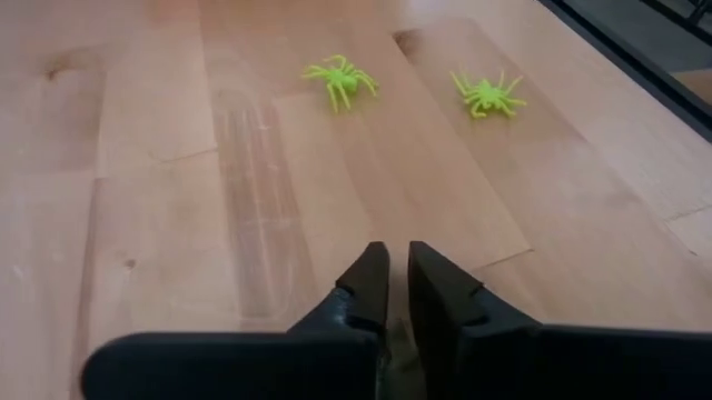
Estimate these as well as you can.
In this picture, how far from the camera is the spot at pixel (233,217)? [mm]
137 millimetres
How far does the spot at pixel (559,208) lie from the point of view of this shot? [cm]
13.4 centimetres
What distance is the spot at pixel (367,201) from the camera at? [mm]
139 millimetres
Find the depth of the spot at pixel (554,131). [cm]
15.7 centimetres
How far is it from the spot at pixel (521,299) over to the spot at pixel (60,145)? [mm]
201 millimetres
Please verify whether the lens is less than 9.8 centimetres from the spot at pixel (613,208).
no
